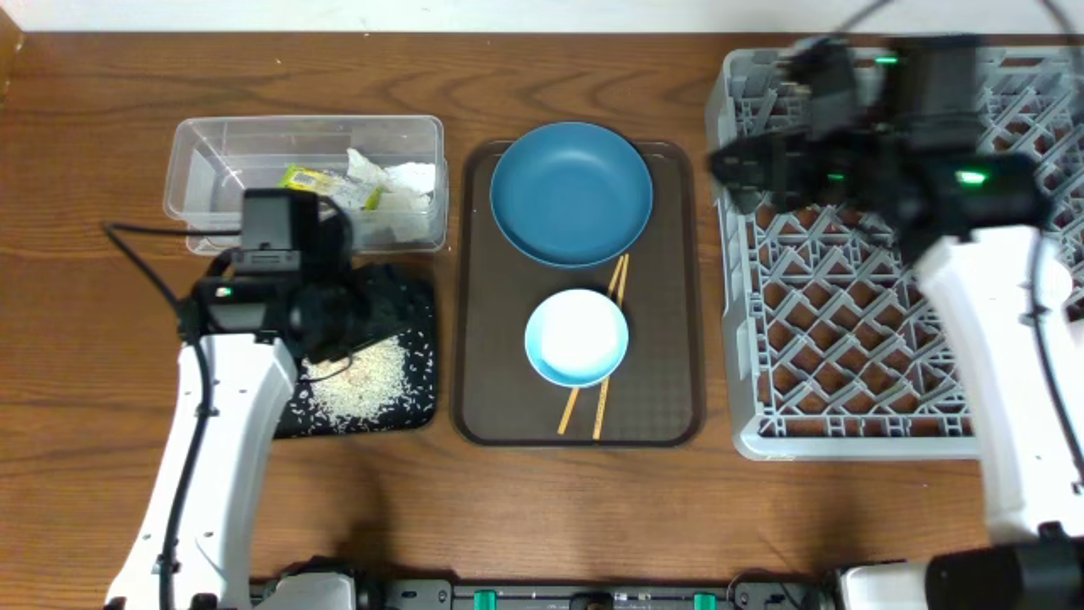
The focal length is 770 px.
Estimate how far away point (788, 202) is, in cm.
63.1
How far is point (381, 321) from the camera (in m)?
0.690
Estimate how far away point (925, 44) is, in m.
0.497
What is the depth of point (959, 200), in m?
0.467
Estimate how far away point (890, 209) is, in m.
0.498
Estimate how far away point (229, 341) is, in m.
0.506
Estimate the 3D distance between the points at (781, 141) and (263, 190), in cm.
40.4
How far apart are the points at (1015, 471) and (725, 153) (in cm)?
33.4
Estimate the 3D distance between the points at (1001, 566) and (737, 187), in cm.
34.0
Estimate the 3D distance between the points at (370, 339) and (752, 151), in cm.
36.6
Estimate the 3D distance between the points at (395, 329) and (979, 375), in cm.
45.1
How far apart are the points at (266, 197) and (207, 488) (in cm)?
23.4
